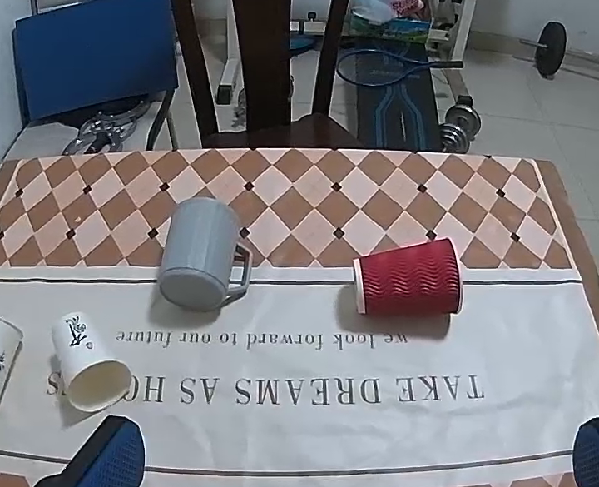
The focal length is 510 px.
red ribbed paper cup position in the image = (409, 277)
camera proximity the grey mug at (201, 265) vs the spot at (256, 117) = grey mug at (201, 265)
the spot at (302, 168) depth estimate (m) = 0.756
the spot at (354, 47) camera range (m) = 2.045
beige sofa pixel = not in view
